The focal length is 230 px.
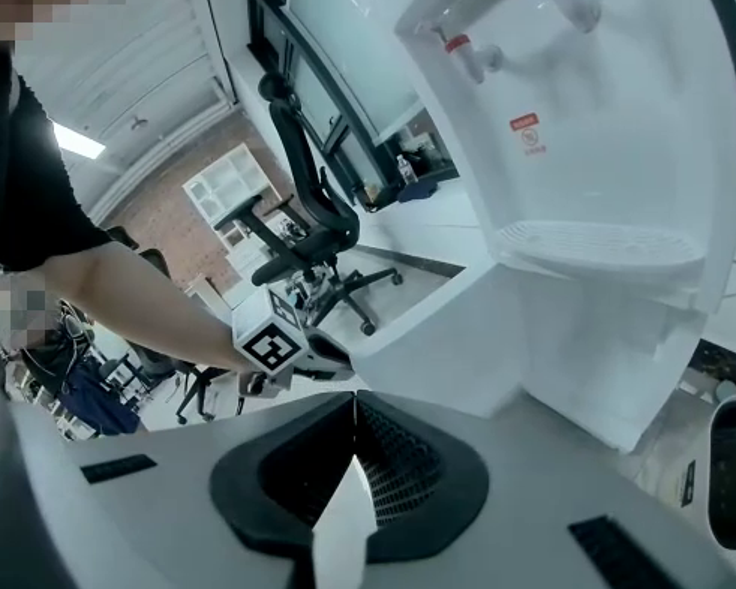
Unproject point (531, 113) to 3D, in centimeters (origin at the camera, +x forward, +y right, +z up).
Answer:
(16.0, 16.7, 17.7)

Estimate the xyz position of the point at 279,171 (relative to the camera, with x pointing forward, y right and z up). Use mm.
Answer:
(2752, -1223, 1712)

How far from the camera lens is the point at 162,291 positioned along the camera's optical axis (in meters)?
0.207

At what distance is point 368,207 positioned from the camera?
1429 mm

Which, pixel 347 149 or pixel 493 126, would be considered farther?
pixel 347 149

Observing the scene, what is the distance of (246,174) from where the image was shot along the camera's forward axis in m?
2.568

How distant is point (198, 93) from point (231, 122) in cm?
61.5

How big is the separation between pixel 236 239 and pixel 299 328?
3.159m

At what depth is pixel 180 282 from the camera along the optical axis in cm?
269.3

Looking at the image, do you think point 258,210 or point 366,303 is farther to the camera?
point 258,210

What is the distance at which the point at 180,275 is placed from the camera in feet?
8.738

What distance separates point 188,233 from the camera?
100.89 inches

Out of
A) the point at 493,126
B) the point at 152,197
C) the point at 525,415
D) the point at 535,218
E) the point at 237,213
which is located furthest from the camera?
the point at 152,197

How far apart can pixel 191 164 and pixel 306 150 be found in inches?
113.96

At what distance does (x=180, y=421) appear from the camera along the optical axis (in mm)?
1206

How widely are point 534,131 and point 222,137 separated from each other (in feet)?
12.158

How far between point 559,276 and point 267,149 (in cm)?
351.3

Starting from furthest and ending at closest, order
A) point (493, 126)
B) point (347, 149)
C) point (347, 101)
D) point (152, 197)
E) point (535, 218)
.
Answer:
point (152, 197)
point (347, 149)
point (347, 101)
point (535, 218)
point (493, 126)

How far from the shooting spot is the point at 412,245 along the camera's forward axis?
1.197 m

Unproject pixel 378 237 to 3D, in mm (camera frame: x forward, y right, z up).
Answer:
(1574, 76, 405)

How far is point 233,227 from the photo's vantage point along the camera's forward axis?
2725 millimetres

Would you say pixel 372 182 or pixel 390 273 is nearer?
pixel 390 273

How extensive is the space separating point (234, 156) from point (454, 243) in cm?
312.7
